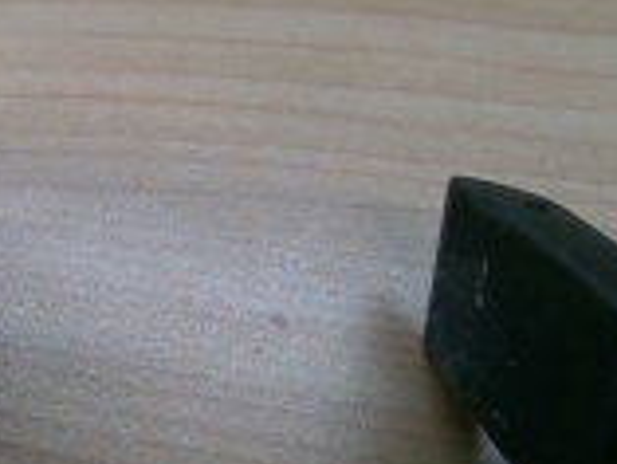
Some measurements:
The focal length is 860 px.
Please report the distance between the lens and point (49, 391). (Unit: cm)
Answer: 10.1 centimeters from the camera.
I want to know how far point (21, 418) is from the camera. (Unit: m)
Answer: 0.098 meters from the camera.
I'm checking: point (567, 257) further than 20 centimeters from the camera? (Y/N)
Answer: N
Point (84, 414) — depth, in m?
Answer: 0.100 meters from the camera.
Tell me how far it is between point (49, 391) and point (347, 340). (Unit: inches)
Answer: ~1.5 inches
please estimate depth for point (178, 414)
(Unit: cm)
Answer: It's roughly 10.3 centimeters from the lens.
